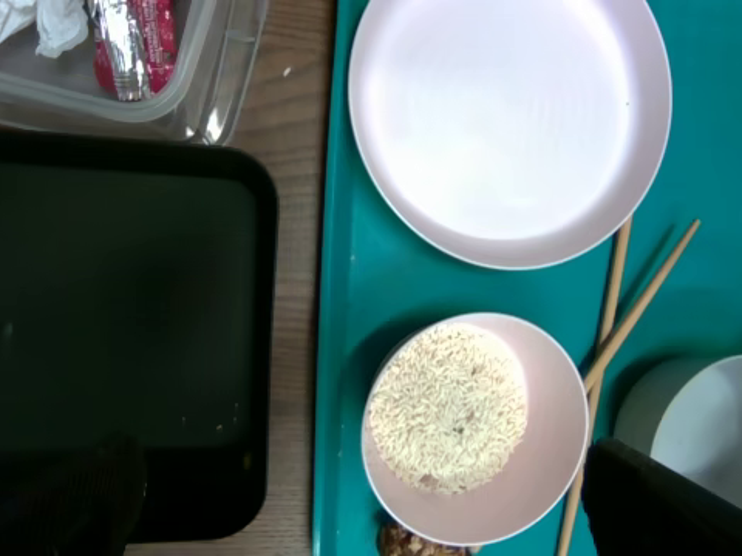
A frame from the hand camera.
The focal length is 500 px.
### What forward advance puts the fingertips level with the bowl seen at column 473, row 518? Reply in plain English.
About 11.3 cm.

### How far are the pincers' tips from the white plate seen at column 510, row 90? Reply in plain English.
Estimated at 25.0 cm.

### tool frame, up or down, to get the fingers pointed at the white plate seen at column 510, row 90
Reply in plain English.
The gripper should go up.

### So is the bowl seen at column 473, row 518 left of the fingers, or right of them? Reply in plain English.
The answer is right.

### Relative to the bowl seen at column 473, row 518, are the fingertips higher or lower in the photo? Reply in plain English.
In the photo, the fingertips appear higher than the bowl seen at column 473, row 518.

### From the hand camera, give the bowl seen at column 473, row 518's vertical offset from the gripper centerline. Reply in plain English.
Move 16.0 cm down.

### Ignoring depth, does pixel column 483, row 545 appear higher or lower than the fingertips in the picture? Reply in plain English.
Pixel column 483, row 545 is lower in the picture.

